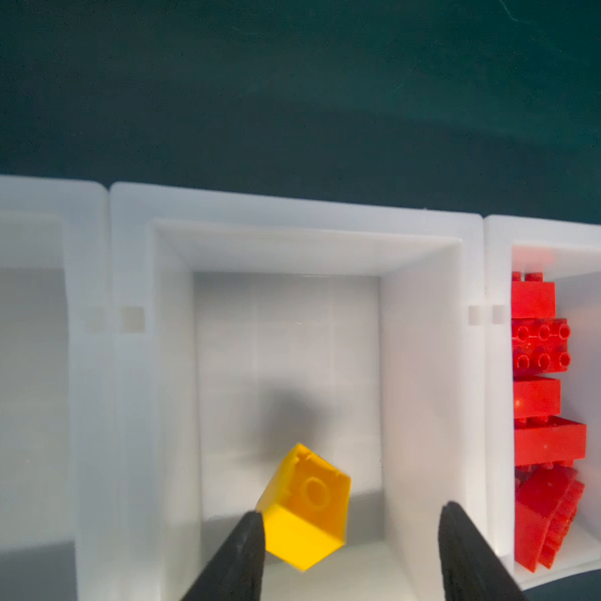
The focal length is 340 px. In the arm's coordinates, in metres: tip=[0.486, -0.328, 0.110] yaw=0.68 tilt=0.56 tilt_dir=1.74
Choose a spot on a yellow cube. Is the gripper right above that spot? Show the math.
Yellow cube: at (308, 508)
Spot straight below the gripper: (317, 478)
Error right in the image ≈ -0.005 m
Error up in the image ≈ -0.006 m
Image right, in the arm's axes = (cos(yaw), sin(yaw)) = (cos(0.68), sin(0.68)) = (0.778, 0.629)
Image up, in the arm's axes = (-sin(yaw), cos(yaw)) = (-0.629, 0.778)
Move = error right × image right + error up × image up = -0.005 × (0.778, 0.629) + (-0.006) × (-0.629, 0.778) = (0.000, -0.008) m
New position = tip + move = (0.486, -0.328) + (0.000, -0.008) = (0.486, -0.336) m
Length of the move = √(0.000² + (-0.008)²) = 0.008 m
Lined up (within 0.02 m)? 0.008 < 0.02, so yes
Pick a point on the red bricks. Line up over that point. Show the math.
Red bricks: at (544, 411)
Spot straight below the gripper: (317, 478)
Error right in the image ≈ 0.139 m
Error up in the image ≈ 0.008 m
Image right, in the arm's axes = (cos(yaw), sin(yaw)) = (cos(0.68), sin(0.68)) = (0.778, 0.629)
Image up, in the arm's axes = (-sin(yaw), cos(yaw)) = (-0.629, 0.778)
Move = error right × image right + error up × image up = 0.139 × (0.778, 0.629) + 0.008 × (-0.629, 0.778) = (0.103, 0.094) m
New position = tip + move = (0.486, -0.328) + (0.103, 0.094) = (0.589, -0.234) m
Length of the move = √(0.103² + 0.094²) = 0.139 m
Lined up before the move (within 0.02 m)? 0.139 ≥ 0.02, so no
